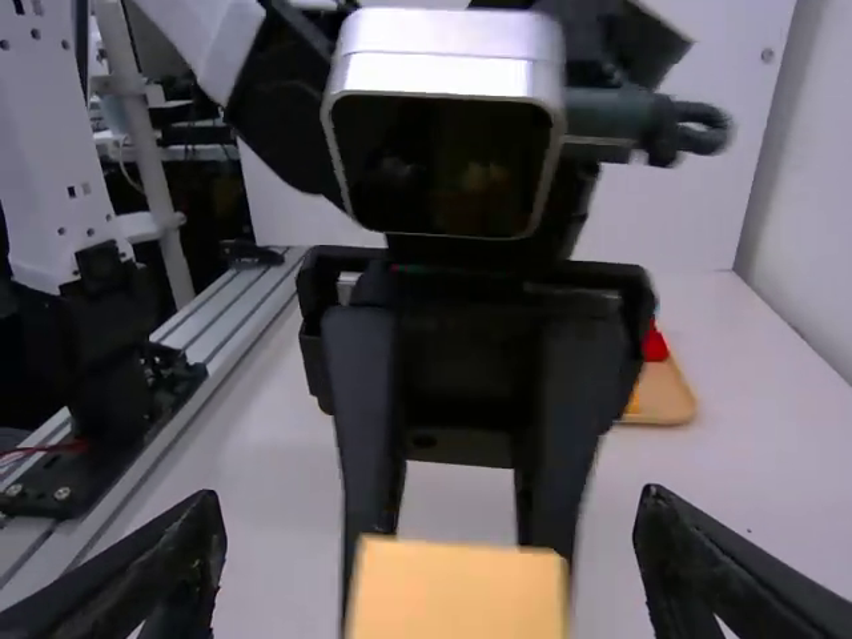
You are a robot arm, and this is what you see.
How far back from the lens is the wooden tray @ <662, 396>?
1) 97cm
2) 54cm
2

